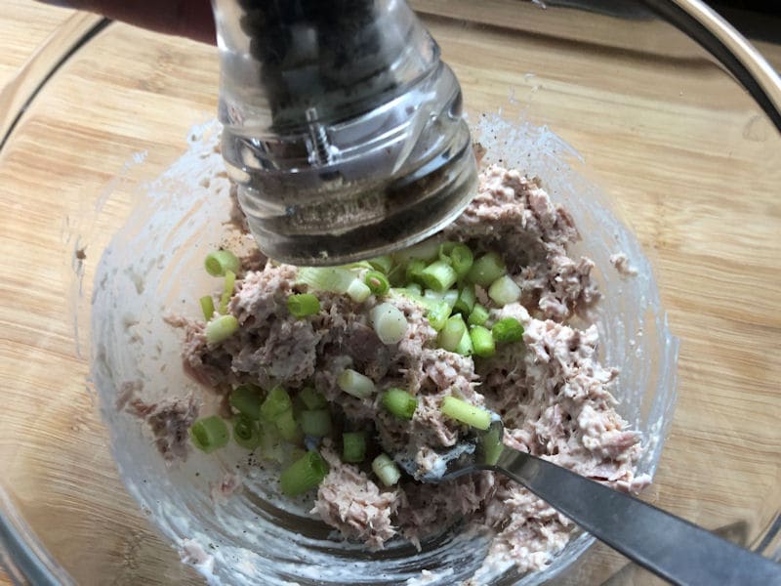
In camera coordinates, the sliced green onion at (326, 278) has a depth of 29.7 cm.
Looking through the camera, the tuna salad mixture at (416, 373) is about 29.6 cm away.
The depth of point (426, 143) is 24.0 cm.
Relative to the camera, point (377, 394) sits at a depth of 29.6 cm.
